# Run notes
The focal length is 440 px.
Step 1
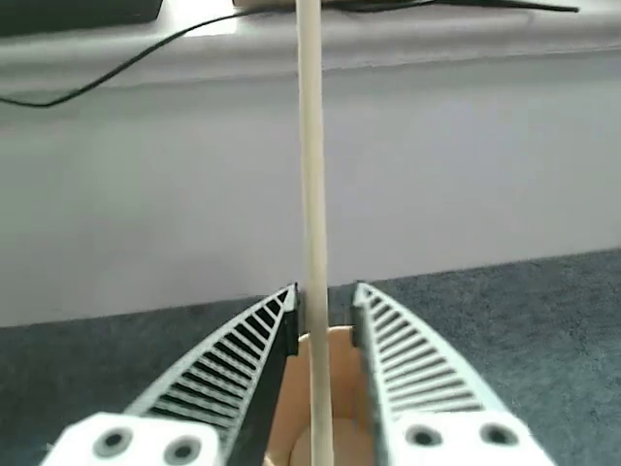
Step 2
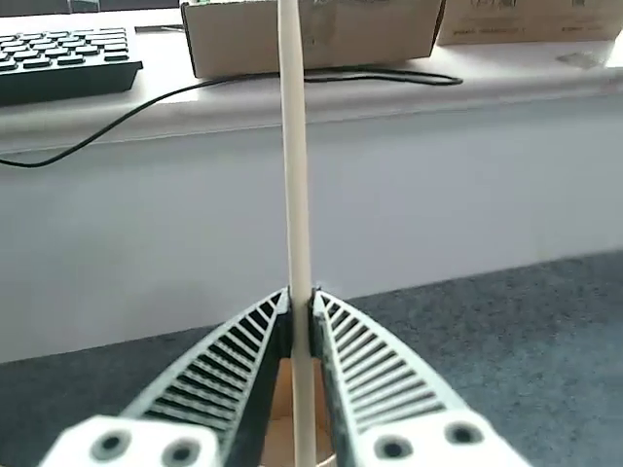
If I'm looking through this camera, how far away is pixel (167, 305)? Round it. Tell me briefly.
Depth: 17 inches.

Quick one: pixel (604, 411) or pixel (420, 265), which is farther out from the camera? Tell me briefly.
That's pixel (420, 265).

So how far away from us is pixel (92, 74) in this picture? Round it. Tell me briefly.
Around 11 inches.

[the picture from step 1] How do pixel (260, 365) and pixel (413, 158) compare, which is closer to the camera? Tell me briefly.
Pixel (260, 365), it seems.

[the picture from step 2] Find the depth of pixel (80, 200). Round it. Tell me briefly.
Depth: 14 inches.

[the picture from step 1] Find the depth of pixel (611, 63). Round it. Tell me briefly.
It's about 13 inches away.

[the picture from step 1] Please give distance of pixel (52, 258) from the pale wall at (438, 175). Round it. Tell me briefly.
approx 13 inches

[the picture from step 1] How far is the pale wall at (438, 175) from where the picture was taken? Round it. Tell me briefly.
The pale wall at (438, 175) sits about 15 inches away.

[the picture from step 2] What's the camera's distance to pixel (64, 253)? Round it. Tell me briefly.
It's roughly 15 inches from the lens.

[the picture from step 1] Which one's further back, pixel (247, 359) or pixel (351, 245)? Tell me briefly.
pixel (351, 245)

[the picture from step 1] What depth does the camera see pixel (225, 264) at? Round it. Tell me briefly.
The depth is 16 inches.

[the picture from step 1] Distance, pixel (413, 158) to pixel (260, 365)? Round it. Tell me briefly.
About 12 inches, straight-line.

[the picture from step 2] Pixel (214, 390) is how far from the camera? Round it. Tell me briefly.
Approximately 4 inches.

